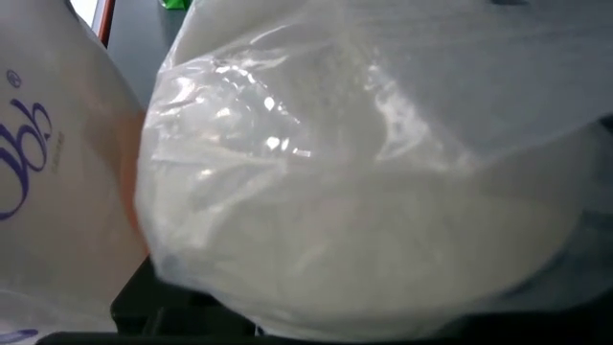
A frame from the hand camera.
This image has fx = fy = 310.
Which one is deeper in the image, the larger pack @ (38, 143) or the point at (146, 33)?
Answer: The point at (146, 33).
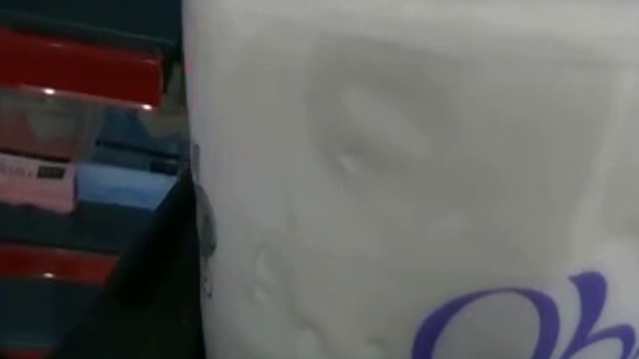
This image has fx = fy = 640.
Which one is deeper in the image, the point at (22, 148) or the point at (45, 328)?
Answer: The point at (45, 328).
